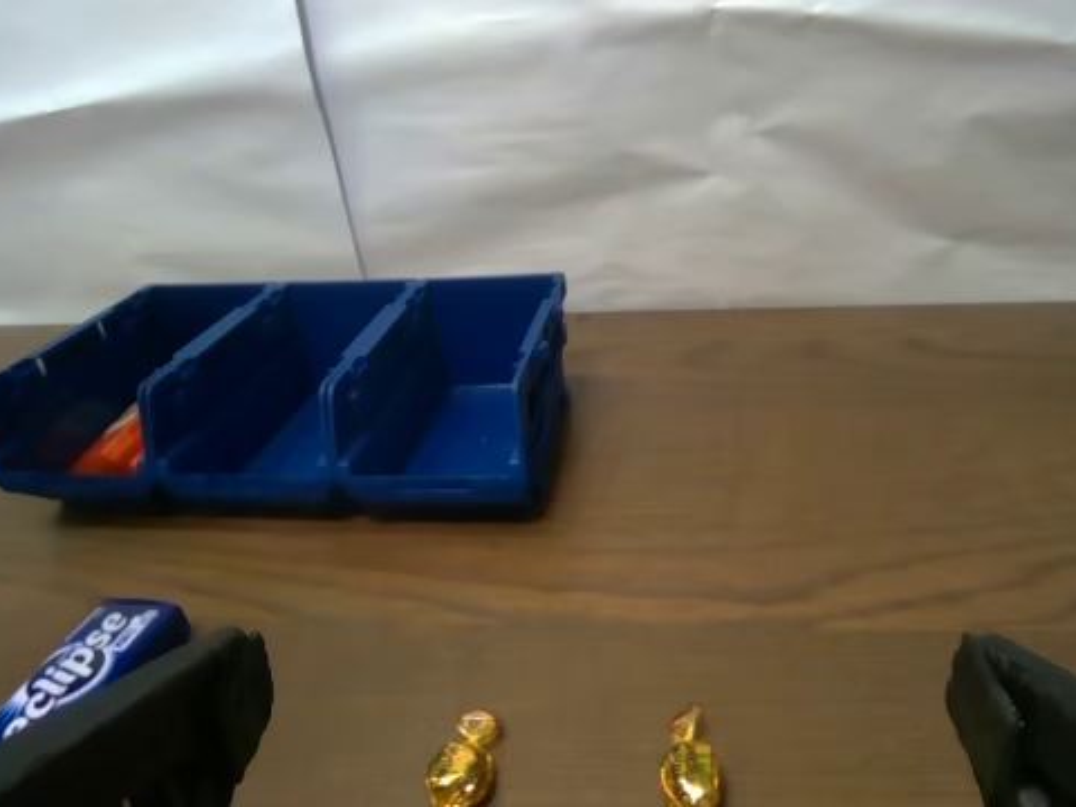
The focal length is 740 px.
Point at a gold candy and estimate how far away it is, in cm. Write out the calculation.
Position in the image: (465, 765)
Opposite edges: (435, 756), (495, 762)
Size in pixels = sqrt((495 - 435)^2 + (762 - 756)^2) = 60 px
Real size: about 2.1 cm
Distance from the camera = focal length * real size / size in pixels = 740 * 2.1 / 60 = 25.9 cm
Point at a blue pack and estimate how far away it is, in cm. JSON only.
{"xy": [131, 631], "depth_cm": 30.0}
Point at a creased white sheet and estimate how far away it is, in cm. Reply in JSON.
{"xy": [144, 175], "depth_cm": 59.0}
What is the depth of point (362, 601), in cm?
34.0
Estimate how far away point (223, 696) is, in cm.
8.4
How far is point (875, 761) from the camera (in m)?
0.258
